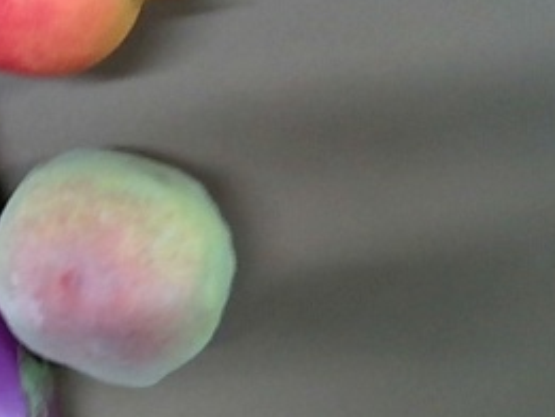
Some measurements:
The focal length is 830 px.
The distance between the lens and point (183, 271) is 0.246 m.
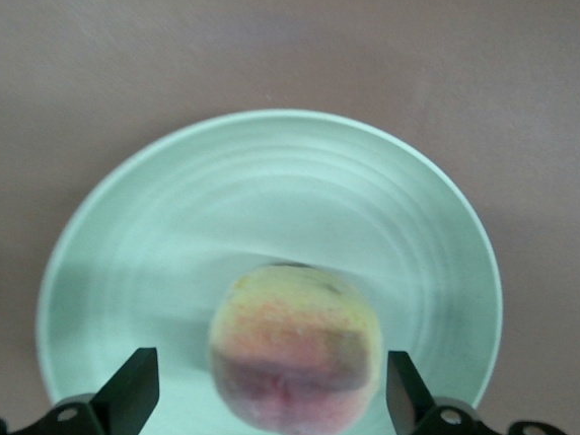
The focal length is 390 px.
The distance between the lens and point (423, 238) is 0.205 m.
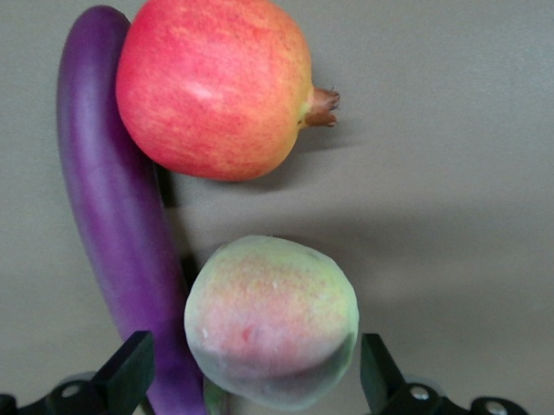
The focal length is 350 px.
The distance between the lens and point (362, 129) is 0.190 m.
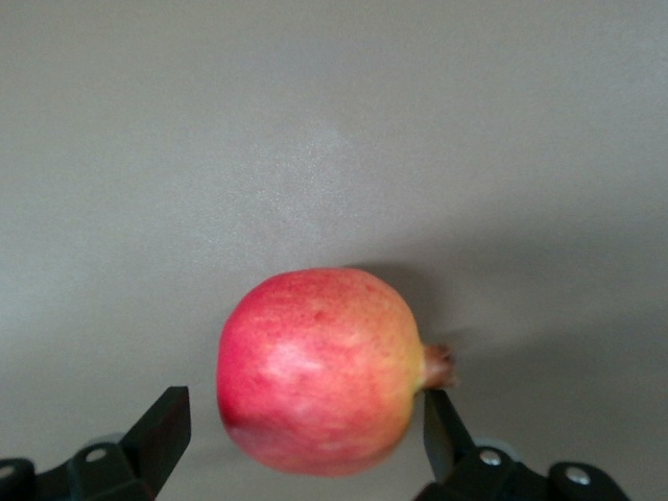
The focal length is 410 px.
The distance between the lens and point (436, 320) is 0.186 m.
